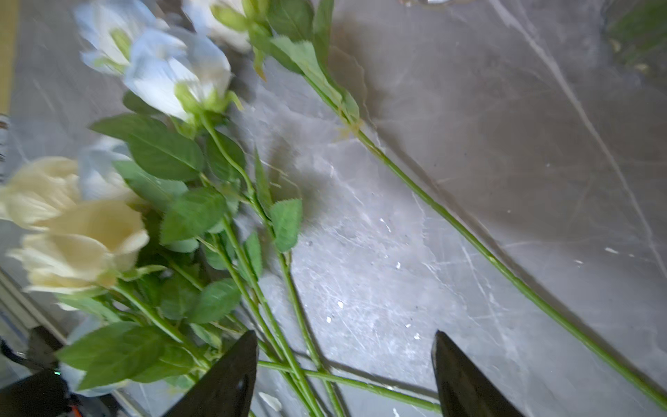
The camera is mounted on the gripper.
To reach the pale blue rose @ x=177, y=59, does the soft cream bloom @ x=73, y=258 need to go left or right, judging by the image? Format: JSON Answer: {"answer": "right"}
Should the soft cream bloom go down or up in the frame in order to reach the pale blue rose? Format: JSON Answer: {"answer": "up"}
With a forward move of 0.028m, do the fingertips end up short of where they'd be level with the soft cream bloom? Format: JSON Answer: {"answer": true}
